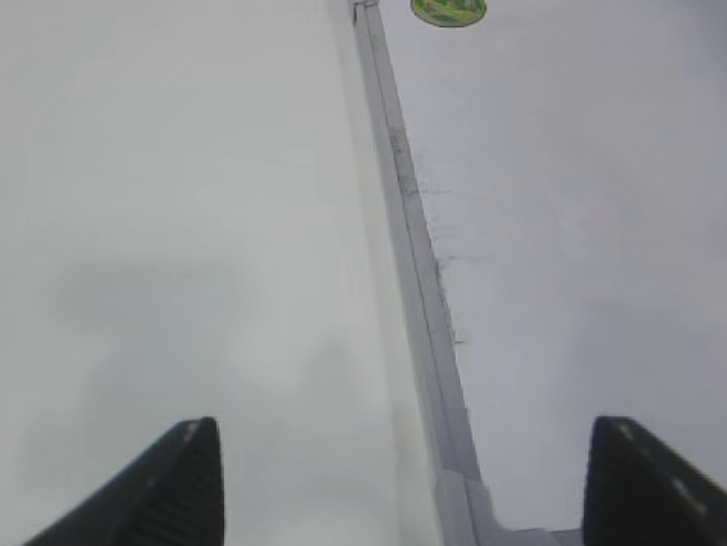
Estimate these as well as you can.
- How long would a straight line from pixel (76, 516) to pixel (438, 501) be? Answer in centimetres. No need to be exact.
- 24 cm
- Which is farther away in this picture, pixel (680, 330) or pixel (721, 83)?
- pixel (721, 83)
- Which is closer to the camera if you compare pixel (438, 501) and pixel (208, 510)?
- pixel (208, 510)
- What's the depth of pixel (444, 420) in this frame? Answer in centimetres. No need to be exact.
- 33 cm
- Pixel (76, 516) closer than pixel (634, 77)?
- yes
